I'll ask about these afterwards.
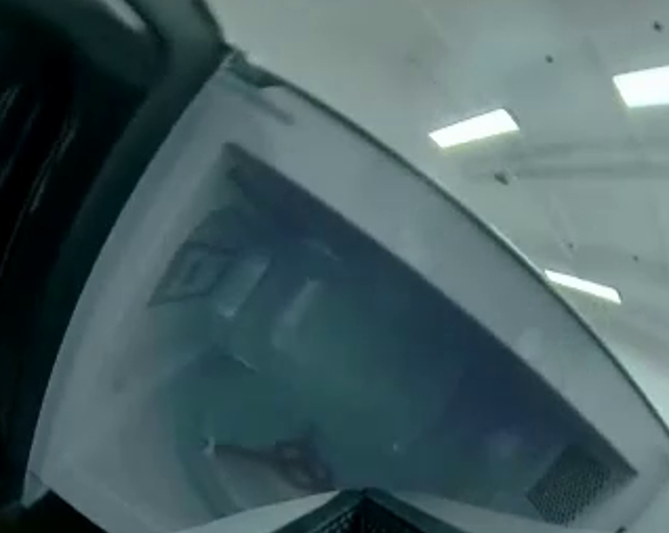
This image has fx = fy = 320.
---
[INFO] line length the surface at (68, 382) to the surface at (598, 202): 444.6 cm.
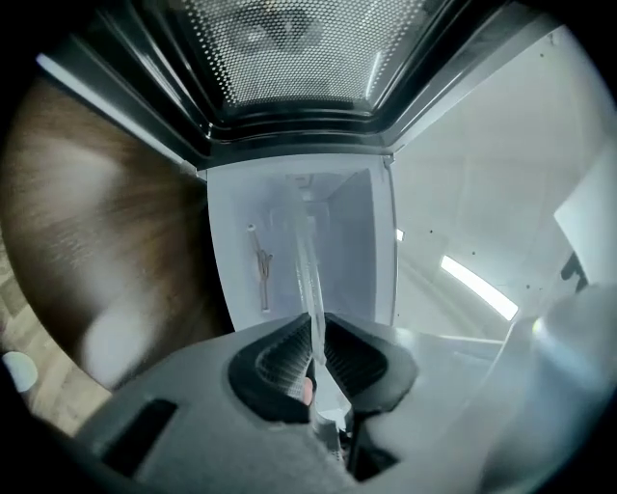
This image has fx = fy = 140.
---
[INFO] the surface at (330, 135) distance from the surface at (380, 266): 16.6 cm.
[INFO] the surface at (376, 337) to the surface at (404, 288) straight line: 437.8 cm.
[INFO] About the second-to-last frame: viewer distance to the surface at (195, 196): 12.6 cm.
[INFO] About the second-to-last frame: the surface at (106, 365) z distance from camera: 12.6 cm.
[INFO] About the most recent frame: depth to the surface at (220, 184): 15.4 cm.
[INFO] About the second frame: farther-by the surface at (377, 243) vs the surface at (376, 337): 11.1 cm.
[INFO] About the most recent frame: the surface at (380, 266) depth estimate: 18.3 cm.
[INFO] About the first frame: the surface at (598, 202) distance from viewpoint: 310.6 cm.
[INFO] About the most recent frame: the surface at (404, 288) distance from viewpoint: 350.2 cm.
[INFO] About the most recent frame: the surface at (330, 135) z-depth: 12.2 cm.
